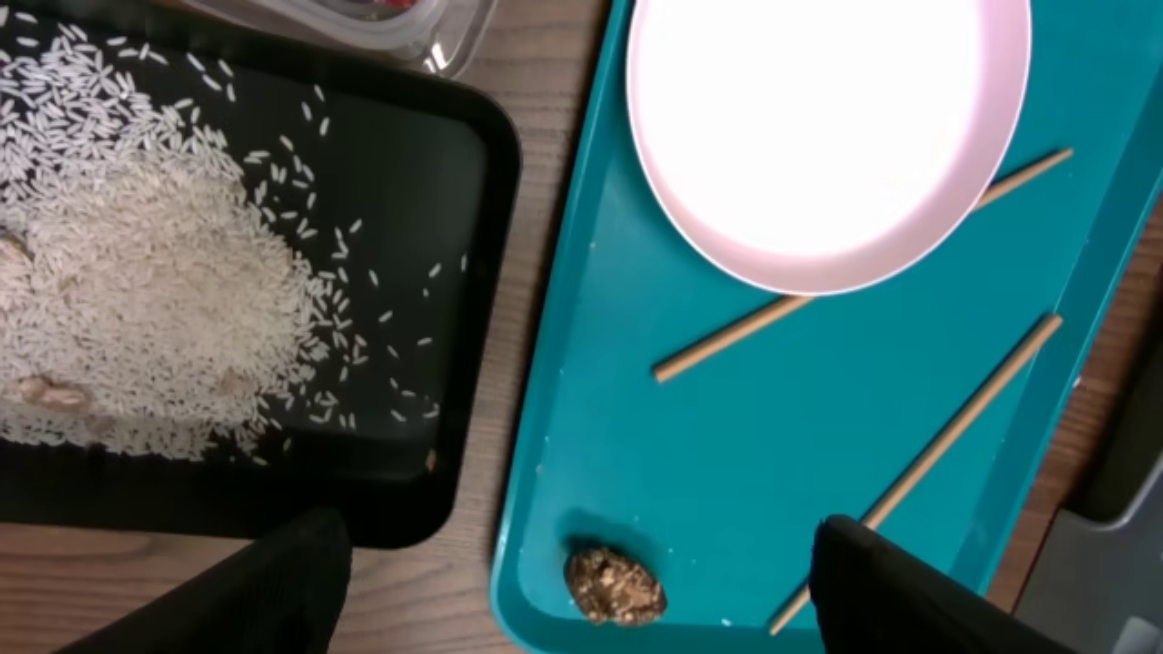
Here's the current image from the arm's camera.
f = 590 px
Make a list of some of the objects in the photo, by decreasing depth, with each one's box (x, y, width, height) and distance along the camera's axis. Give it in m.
- wooden stick: [770, 314, 293, 322], 0.333 m
- teal tray: [492, 0, 671, 654], 0.315 m
- wooden stick: [654, 149, 420, 234], 0.293 m
- brown rock: [565, 547, 102, 80], 0.285 m
- pink bowl: [627, 0, 403, 296], 0.273 m
- black tray: [0, 0, 520, 547], 0.243 m

